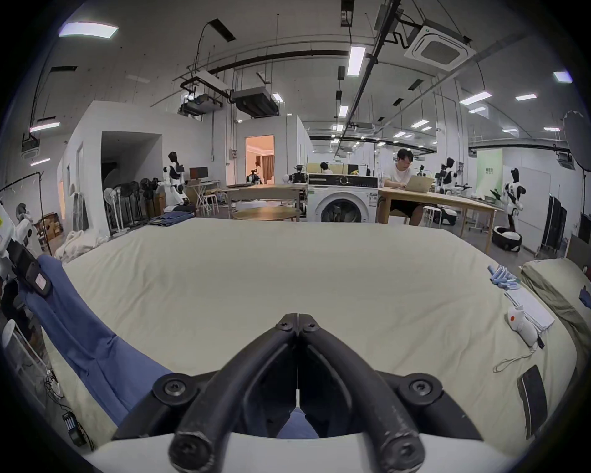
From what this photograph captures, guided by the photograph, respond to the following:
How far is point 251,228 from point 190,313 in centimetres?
61.1

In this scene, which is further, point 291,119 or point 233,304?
point 291,119

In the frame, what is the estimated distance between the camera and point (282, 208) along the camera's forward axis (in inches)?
86.59

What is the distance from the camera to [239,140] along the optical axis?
582.3 cm

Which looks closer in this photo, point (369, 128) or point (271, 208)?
point (271, 208)

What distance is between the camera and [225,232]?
0.826 m

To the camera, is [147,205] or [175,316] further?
[147,205]

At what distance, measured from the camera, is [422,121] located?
4.849 m

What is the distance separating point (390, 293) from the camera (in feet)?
1.206

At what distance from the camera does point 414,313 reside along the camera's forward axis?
0.293 meters

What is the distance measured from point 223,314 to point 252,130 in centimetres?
688.5

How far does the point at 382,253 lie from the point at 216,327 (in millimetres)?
553

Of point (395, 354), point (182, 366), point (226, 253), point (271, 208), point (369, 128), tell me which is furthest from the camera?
point (369, 128)

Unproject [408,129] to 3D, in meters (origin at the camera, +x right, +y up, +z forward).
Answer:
(5.425, 5.171, 6.420)

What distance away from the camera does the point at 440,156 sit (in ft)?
14.700

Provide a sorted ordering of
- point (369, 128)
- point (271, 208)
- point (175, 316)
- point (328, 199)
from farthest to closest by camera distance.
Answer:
point (369, 128) → point (271, 208) → point (328, 199) → point (175, 316)

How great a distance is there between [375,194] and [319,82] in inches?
293.60

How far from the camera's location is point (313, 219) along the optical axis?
1.498 m

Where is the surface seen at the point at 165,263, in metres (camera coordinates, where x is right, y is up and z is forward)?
(-0.436, -0.089, 0.487)

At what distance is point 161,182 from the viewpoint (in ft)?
9.898

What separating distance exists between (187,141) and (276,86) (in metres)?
4.578

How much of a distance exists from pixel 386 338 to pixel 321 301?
0.505 feet

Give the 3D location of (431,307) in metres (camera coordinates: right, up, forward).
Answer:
(0.301, -0.157, 0.298)
